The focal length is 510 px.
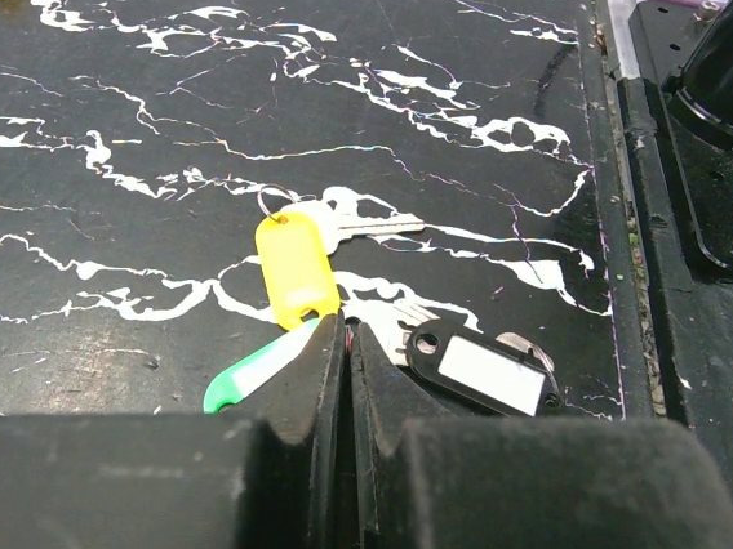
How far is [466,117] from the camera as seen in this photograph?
23.0 centimetres

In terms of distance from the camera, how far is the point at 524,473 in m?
0.03

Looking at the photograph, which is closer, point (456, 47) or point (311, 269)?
point (311, 269)

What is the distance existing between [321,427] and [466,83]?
21.3cm

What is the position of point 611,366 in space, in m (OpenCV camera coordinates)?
(0.078, 0.029, 0.164)

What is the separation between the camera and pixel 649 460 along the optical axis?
1.27 inches

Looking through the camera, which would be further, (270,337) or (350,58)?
(350,58)

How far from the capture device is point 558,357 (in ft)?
0.54

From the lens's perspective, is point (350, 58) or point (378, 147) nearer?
point (378, 147)

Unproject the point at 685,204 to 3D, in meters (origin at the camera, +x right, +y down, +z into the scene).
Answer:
(0.128, -0.028, 0.204)

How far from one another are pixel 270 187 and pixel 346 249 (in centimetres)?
4.1

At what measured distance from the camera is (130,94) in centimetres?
21.7

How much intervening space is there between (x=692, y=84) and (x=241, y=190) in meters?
0.20

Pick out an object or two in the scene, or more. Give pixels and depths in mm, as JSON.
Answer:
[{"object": "yellow tag", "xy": [293, 267], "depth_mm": 168}, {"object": "silver key", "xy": [367, 222], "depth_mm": 186}, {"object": "black-framed white tag", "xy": [483, 370], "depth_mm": 154}, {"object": "green tag", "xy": [257, 366], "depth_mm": 139}]

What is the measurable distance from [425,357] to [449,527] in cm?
12.7

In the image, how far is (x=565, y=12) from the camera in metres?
0.30

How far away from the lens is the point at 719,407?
162mm

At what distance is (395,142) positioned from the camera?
216 mm
